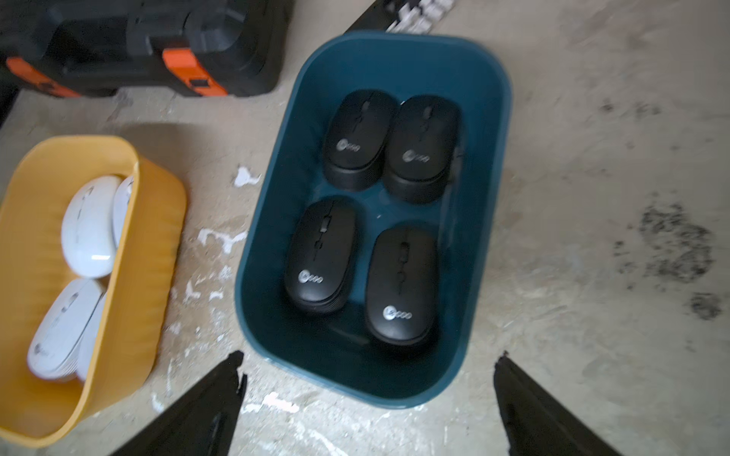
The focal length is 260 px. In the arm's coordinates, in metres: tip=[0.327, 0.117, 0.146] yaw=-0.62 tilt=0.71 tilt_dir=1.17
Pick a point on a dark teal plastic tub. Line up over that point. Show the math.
Dark teal plastic tub: at (323, 349)
Where the gripper would land: (390, 331)
Error right in the image ≈ -0.053 m
Error up in the image ≈ -0.014 m
Image right, in the arm's axes = (cos(yaw), sin(yaw)) = (cos(-0.62), sin(-0.62)) = (0.814, -0.581)
Image up, in the arm's axes = (-sin(yaw), cos(yaw)) = (0.581, 0.814)
Move = error right × image right + error up × image up = -0.053 × (0.814, -0.581) + (-0.014) × (0.581, 0.814) = (-0.051, 0.019) m
New position = tip + move = (0.327, 0.117) + (-0.051, 0.019) = (0.276, 0.136) m
Distance to move = √((-0.051)² + 0.019²) = 0.054 m
Lined up before moving (within 0.02 m)? 0.054 ≥ 0.02, so no
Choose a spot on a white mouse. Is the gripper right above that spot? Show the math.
White mouse: at (120, 195)
Where the gripper would land: (390, 331)
Error right in the image ≈ -0.287 m
Error up in the image ≈ 0.120 m
Image right, in the arm's axes = (cos(yaw), sin(yaw)) = (cos(-0.62), sin(-0.62)) = (0.814, -0.581)
Image up, in the arm's axes = (-sin(yaw), cos(yaw)) = (0.581, 0.814)
Move = error right × image right + error up × image up = -0.287 × (0.814, -0.581) + 0.120 × (0.581, 0.814) = (-0.164, 0.264) m
New position = tip + move = (0.327, 0.117) + (-0.164, 0.264) = (0.163, 0.381) m
Distance to move = √((-0.164)² + 0.264²) = 0.311 m
Lined up (within 0.02 m)? 0.311 ≥ 0.02, so no
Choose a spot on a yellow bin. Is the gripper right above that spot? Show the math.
Yellow bin: at (120, 352)
Where the gripper would land: (390, 331)
Error right in the image ≈ -0.232 m
Error up in the image ≈ -0.022 m
Image right, in the arm's axes = (cos(yaw), sin(yaw)) = (cos(-0.62), sin(-0.62)) = (0.814, -0.581)
Image up, in the arm's axes = (-sin(yaw), cos(yaw)) = (0.581, 0.814)
Move = error right × image right + error up × image up = -0.232 × (0.814, -0.581) + (-0.022) × (0.581, 0.814) = (-0.202, 0.117) m
New position = tip + move = (0.327, 0.117) + (-0.202, 0.117) = (0.125, 0.234) m
Distance to move = √((-0.202)² + 0.117²) = 0.233 m
Lined up (within 0.02 m)? 0.233 ≥ 0.02, so no
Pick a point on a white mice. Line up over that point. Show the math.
White mice: at (87, 233)
Where the gripper would land: (390, 331)
Error right in the image ≈ -0.319 m
Error up in the image ≈ 0.082 m
Image right, in the arm's axes = (cos(yaw), sin(yaw)) = (cos(-0.62), sin(-0.62)) = (0.814, -0.581)
Image up, in the arm's axes = (-sin(yaw), cos(yaw)) = (0.581, 0.814)
Move = error right × image right + error up × image up = -0.319 × (0.814, -0.581) + 0.082 × (0.581, 0.814) = (-0.212, 0.252) m
New position = tip + move = (0.327, 0.117) + (-0.212, 0.252) = (0.115, 0.369) m
Distance to move = √((-0.212)² + 0.252²) = 0.329 m
Lined up before moving (within 0.02 m)? 0.329 ≥ 0.02, so no
